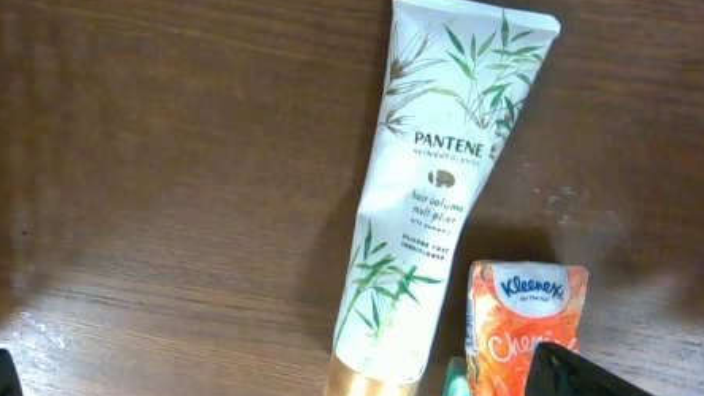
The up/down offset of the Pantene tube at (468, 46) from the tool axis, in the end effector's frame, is twenty-nine millimetres up.
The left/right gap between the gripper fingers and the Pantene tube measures eighty-eight millimetres right.
